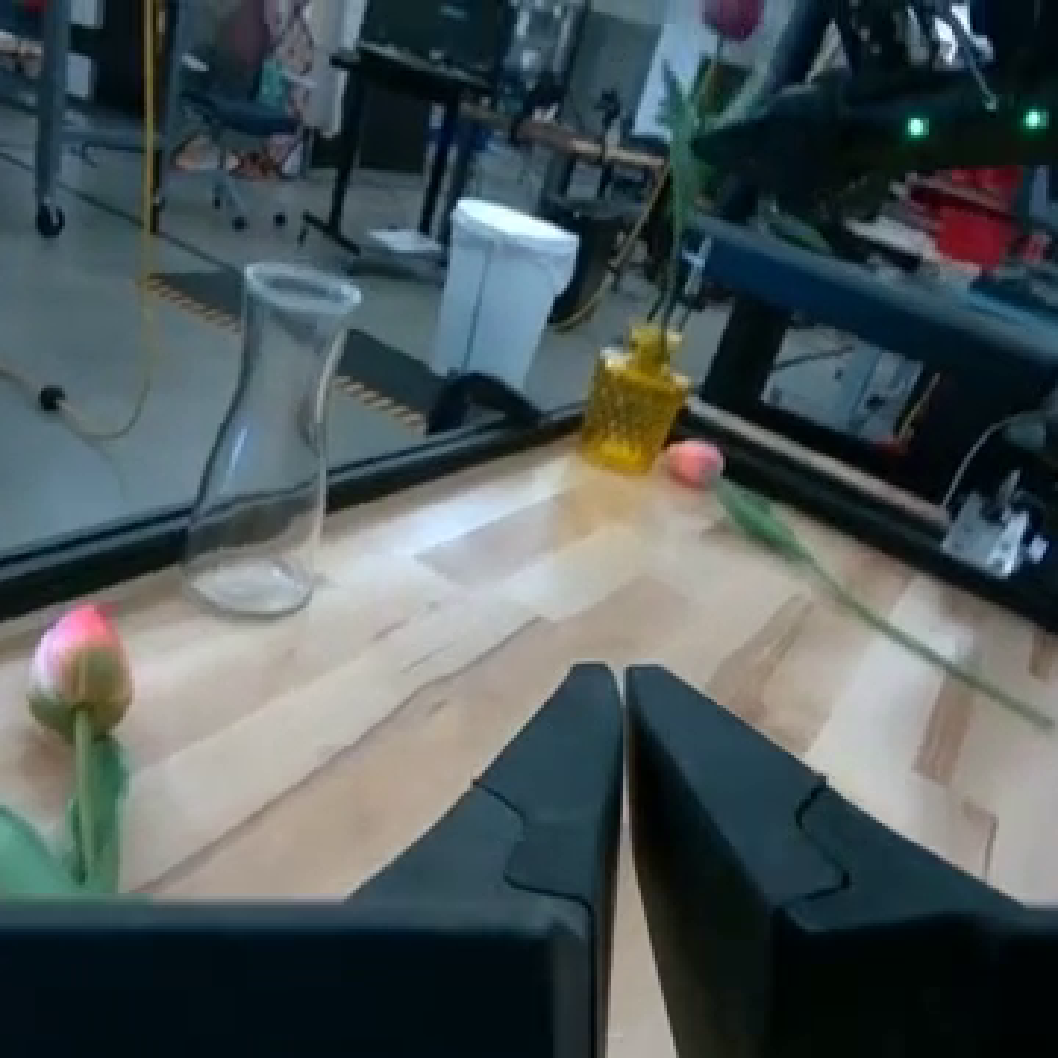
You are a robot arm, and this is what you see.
which of the pink tulip seen at (80, 662) and the yellow vase does the camera see from farther away
Use a full sentence.
Between the yellow vase and the pink tulip seen at (80, 662), the one that lies farther from the camera is the yellow vase.

how long is the yellow vase actually, not in the image
Use a full sentence.
In real life, the yellow vase is about 10.7cm long.

Is the yellow vase's width bigger than 10cm?
No.

